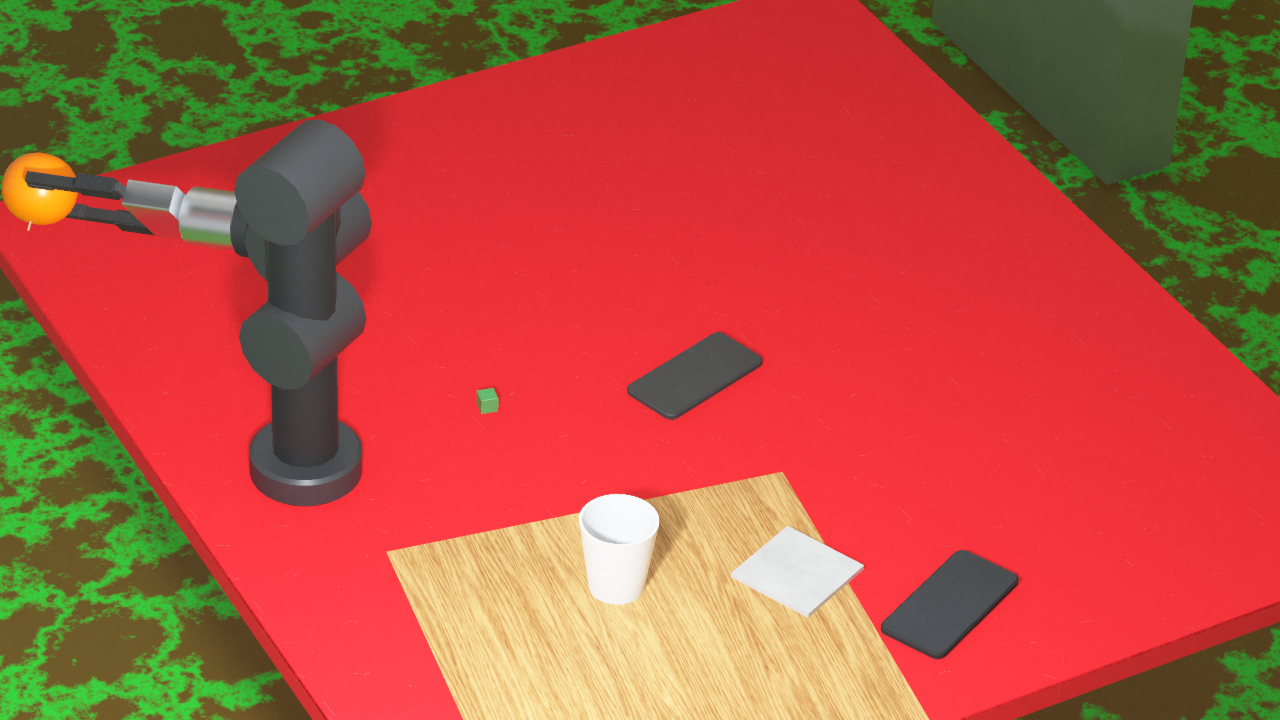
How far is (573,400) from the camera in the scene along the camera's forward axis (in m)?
4.16

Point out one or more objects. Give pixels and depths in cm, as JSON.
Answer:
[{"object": "tile", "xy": [797, 571], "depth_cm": 394.7}]

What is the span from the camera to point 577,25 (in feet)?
19.27

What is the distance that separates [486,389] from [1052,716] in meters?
0.96

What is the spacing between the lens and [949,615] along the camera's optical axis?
390.0cm

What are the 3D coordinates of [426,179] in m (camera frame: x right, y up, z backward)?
(-0.243, 0.206, -4.472)

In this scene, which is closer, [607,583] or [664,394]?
[607,583]

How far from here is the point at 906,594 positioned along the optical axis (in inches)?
154.93

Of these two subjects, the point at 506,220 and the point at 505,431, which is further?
the point at 506,220

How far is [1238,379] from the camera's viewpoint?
4.23 meters

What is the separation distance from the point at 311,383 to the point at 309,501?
136mm

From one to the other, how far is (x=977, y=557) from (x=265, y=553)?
28.29 inches

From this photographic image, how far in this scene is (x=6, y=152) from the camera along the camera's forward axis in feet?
18.25

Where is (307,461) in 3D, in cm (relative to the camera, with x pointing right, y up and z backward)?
(-33.9, -10.3, -400.0)

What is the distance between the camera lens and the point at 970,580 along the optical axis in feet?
12.94

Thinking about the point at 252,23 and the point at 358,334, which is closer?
the point at 358,334

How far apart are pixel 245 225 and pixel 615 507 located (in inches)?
18.36

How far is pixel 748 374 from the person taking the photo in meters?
4.21
